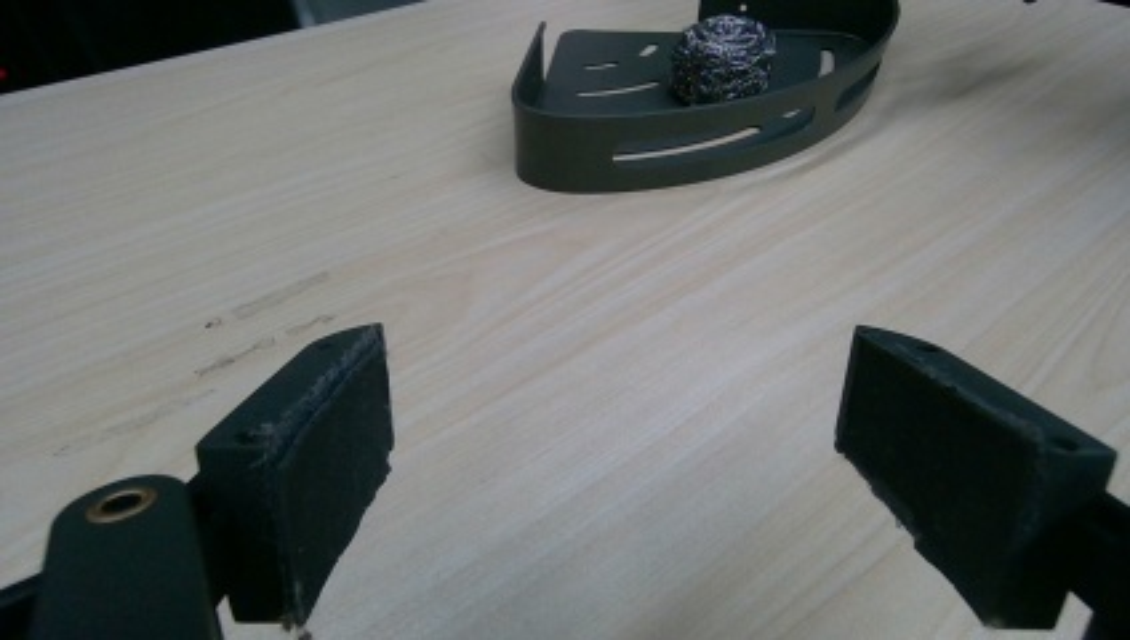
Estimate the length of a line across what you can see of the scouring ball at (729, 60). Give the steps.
Physical size ≈ 5.6 cm
Opposite edges: (672, 60), (771, 60)
Size in pixels = 771 - 672 = 99 px
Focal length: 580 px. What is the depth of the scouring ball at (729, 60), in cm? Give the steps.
Distance from the camera = focal length × physical size / size in pixels = 580 × 5.6 / 99 = 32.8 cm
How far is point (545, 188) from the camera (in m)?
0.29
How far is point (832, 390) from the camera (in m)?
0.20
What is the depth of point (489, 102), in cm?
36.0
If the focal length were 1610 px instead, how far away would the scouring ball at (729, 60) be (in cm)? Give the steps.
Distance from the camera = focal length × physical size / size in pixels = 1610 × 5.6 / 99 = 91.1 cm
